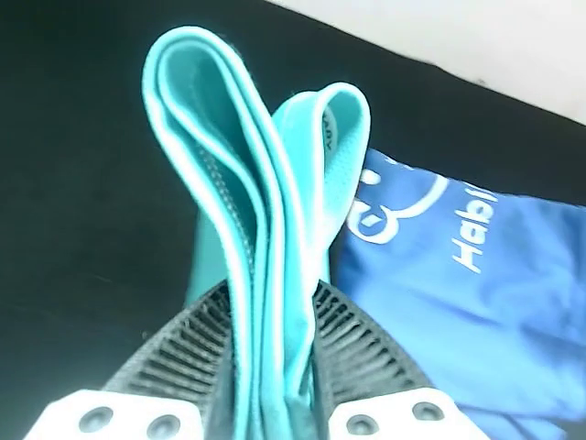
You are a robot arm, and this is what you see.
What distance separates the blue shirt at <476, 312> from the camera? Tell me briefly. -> From the viewpoint of this photo, the blue shirt at <476, 312> is 267 mm away.
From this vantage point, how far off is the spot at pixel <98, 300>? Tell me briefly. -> The spot at pixel <98, 300> appears at a camera distance of 301 mm.
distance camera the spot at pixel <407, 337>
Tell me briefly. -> Relative to the camera, the spot at pixel <407, 337> sits at a depth of 245 mm.
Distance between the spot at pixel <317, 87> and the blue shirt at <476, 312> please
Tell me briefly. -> Going straight from the spot at pixel <317, 87> to the blue shirt at <476, 312> covers 224 mm.
